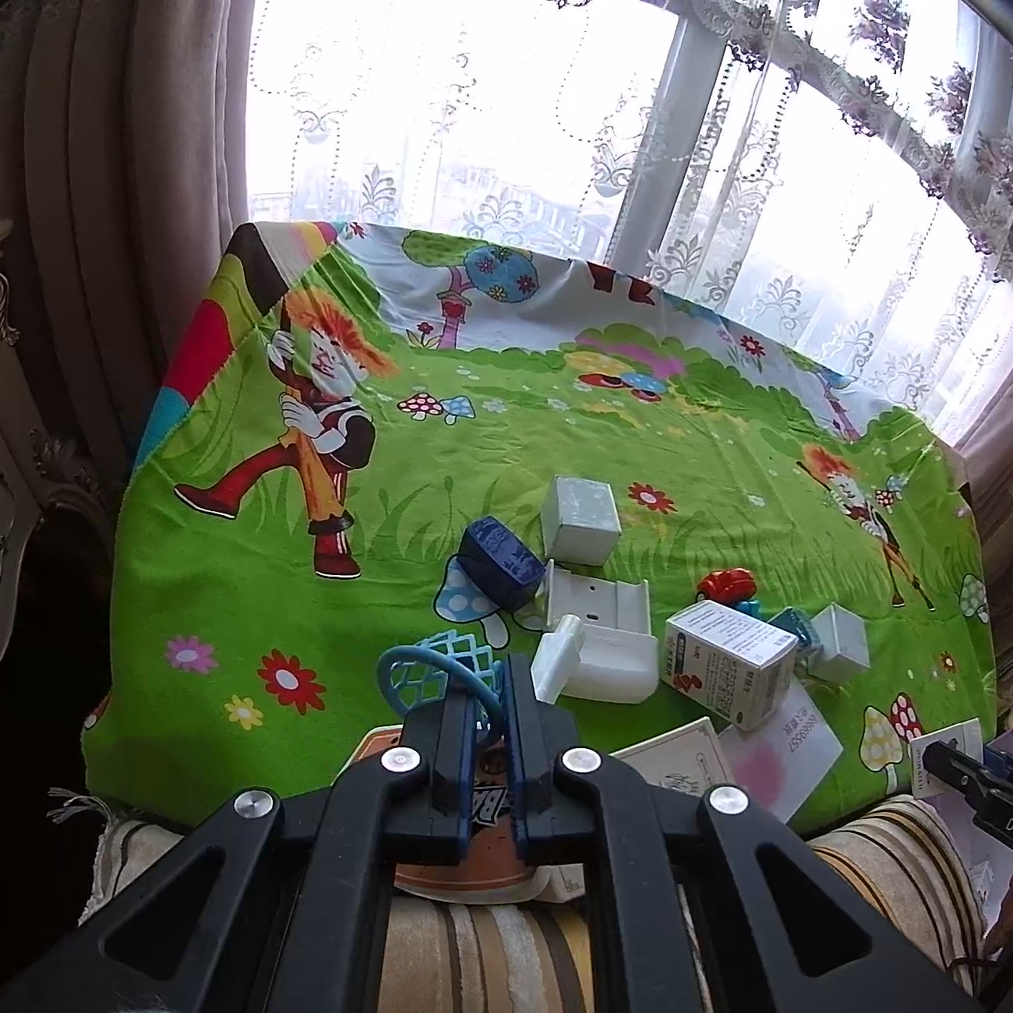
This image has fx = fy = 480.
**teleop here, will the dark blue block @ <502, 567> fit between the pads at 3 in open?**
yep

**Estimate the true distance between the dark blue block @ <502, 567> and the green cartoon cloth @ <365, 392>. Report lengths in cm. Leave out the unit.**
21.0

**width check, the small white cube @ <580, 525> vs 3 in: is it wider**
nope

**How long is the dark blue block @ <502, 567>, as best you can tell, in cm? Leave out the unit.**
5.2

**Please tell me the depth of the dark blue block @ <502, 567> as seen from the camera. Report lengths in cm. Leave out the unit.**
25.8

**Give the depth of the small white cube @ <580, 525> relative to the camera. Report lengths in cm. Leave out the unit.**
27.9

